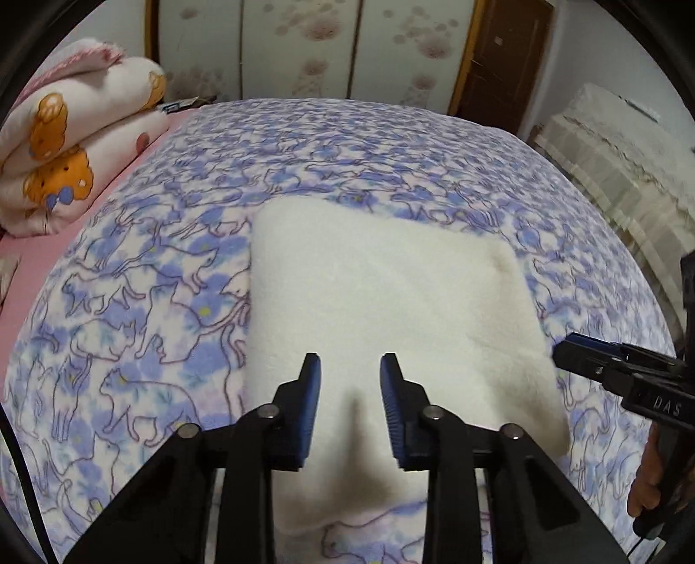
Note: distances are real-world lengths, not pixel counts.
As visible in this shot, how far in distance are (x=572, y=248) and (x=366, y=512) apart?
0.52m

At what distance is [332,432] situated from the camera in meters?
0.15

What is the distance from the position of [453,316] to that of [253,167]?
0.39 m

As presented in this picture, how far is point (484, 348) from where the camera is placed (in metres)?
0.20

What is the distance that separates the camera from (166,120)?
621 mm

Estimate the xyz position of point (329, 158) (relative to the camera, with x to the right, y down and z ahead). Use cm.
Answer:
(-3.2, -24.6, 44.3)

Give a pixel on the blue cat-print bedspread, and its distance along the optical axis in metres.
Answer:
(143, 304), 0.208 metres

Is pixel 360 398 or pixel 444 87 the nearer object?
pixel 360 398

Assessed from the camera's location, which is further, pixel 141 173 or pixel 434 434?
pixel 141 173

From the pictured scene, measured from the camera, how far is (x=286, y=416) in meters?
0.08

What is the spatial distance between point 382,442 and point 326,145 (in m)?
0.53

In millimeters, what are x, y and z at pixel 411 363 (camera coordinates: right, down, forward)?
(46, 50, 185)

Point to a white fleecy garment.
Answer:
(382,313)

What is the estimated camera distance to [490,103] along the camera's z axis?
1765mm

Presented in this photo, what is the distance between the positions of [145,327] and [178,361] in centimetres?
5.5

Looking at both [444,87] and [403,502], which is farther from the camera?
[444,87]

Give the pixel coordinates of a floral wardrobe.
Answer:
(304, 48)

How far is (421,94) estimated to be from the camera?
4.389ft

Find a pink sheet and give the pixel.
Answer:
(26, 269)

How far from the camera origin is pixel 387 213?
33.2 centimetres

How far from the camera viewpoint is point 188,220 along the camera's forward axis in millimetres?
293
